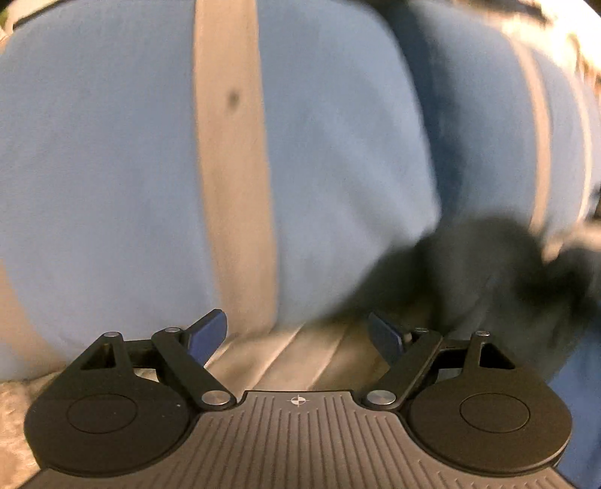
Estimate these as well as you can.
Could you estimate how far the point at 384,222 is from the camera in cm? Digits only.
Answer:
27.4
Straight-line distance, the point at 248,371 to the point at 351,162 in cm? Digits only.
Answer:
22.0
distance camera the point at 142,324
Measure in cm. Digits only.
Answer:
21.9
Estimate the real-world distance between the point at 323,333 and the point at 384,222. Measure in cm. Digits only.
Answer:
13.0
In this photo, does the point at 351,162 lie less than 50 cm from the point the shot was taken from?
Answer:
yes
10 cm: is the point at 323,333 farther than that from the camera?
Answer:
yes
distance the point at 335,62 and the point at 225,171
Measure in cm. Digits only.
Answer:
15.6
